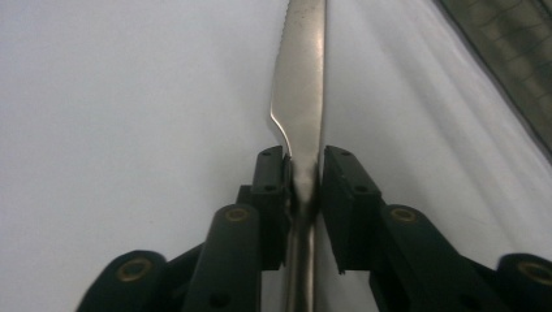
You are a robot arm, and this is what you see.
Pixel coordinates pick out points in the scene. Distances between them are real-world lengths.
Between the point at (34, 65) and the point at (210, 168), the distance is 8.4 cm.
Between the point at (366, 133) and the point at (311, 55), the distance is 4.0 cm.
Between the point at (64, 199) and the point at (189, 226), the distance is 4.8 cm.
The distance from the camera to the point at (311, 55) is 10.0 cm.
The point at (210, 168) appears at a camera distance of 11.0 cm.
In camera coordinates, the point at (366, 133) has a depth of 11.7 cm.
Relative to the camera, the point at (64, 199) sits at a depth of 10.6 cm.
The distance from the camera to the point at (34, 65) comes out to 11.5 cm.
